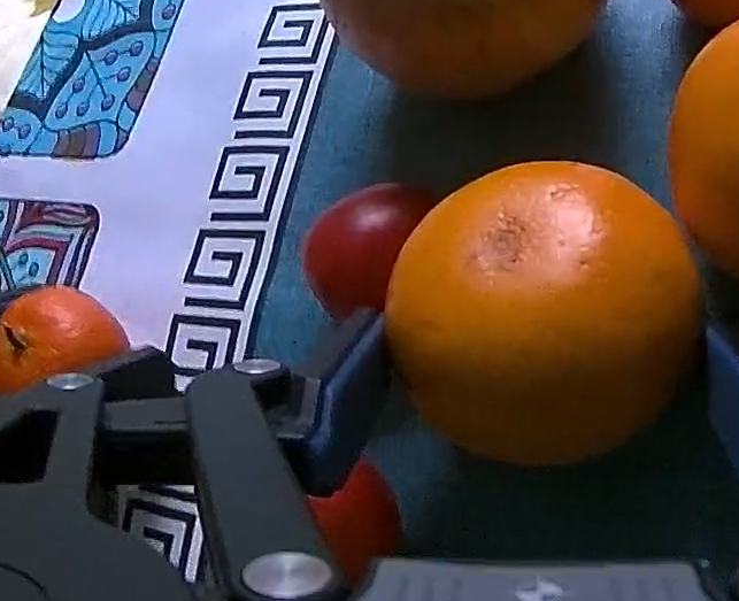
[INFO] the point at 176,316 depth: 22.4 centimeters
[INFO] distance from camera to the point at 726,175: 13.8 centimeters
[INFO] the point at 347,115 depth: 22.6 centimeters
[INFO] measured depth of the point at 208,244: 22.8 centimeters
[INFO] the point at 614,361 z distance from camera: 11.8 centimeters
